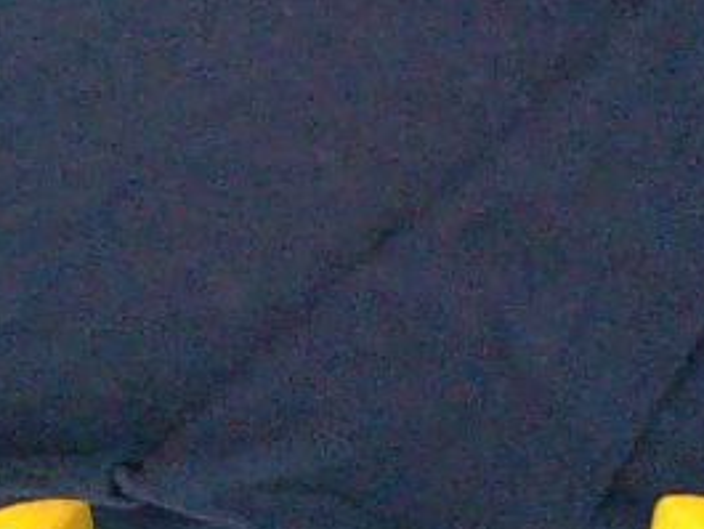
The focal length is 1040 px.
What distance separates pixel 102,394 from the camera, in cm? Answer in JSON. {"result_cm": 26.9}
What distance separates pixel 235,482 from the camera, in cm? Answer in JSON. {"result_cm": 25.5}
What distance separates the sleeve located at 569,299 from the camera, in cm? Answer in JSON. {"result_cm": 22.7}
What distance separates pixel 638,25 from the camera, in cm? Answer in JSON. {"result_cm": 22.1}
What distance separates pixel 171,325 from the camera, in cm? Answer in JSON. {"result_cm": 26.2}
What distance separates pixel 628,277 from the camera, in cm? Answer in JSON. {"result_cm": 22.3}
